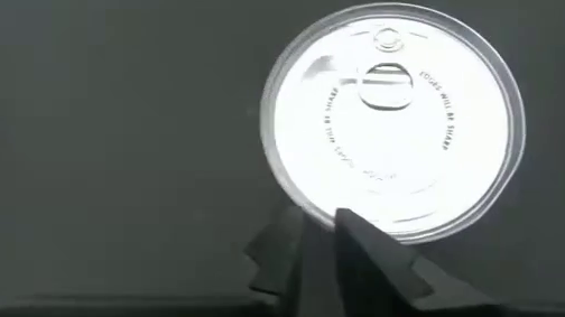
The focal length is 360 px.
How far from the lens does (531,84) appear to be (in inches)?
5.95

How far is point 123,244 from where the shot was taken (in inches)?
6.08

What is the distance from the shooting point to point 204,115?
16.5 cm

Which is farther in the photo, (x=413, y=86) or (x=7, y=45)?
(x=7, y=45)

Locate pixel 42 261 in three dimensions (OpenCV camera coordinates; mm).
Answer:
(-104, 44, 157)

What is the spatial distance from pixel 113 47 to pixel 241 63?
66 mm

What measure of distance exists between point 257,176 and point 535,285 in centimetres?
11.4

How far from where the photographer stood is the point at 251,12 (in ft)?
0.578

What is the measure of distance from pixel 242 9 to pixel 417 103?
101 mm

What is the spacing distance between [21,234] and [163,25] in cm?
11.6

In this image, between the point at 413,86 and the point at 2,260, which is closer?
the point at 413,86

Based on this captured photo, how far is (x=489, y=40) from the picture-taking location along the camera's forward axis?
158 mm

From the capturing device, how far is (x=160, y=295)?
0.147 meters

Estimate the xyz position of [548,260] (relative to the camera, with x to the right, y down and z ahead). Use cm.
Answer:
(10.0, 3.8, 13.4)

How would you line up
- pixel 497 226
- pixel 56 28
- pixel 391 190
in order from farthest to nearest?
pixel 56 28 > pixel 497 226 > pixel 391 190

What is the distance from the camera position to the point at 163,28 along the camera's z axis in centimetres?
18.0

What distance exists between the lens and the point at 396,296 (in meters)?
0.061

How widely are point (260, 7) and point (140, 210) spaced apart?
0.360 feet

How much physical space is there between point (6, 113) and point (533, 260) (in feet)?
0.792

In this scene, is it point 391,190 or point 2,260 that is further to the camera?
point 2,260

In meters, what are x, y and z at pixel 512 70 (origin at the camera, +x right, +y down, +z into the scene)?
(0.099, -0.038, 0.154)

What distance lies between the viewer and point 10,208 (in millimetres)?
165

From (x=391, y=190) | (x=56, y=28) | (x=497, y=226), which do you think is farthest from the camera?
(x=56, y=28)
